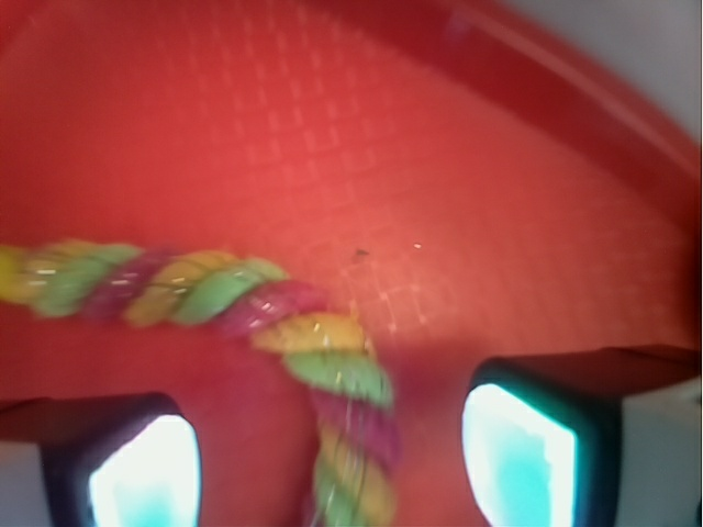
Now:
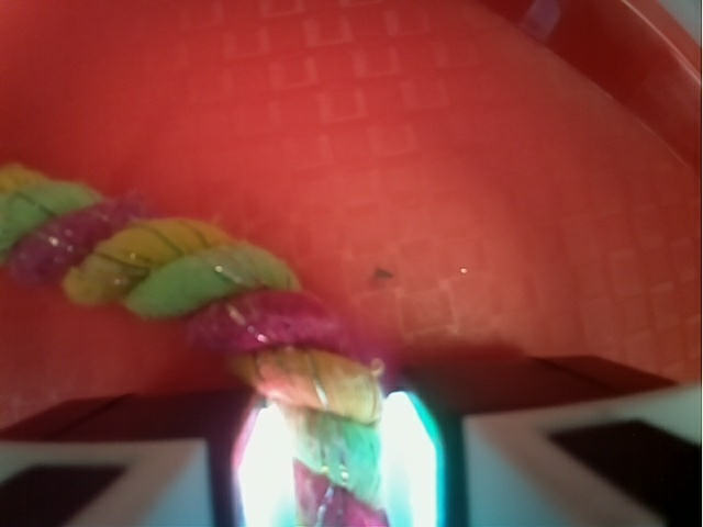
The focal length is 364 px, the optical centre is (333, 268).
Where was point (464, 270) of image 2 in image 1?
[417, 246]
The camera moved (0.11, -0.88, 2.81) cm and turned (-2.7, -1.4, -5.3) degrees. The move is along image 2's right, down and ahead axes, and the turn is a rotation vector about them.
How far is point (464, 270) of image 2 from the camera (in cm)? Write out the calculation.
Match in image 1: (417, 246)
Lens distortion: small
Without the rotation = (417, 246) rotated by (2.7, 1.4, 5.3) degrees = (429, 237)
Shift in x = 429 − 464 = -35 px
Pixels from centre = 429 − 333 = 96 px
Depth = (focal length × move right − pixels from centre × move ahead) / shift = (364 × 0.11 − 96 × 2.81) / (-35) = (40.04 − 269.76) / (-35) = -229.72 / (-35) = 6.6 cm
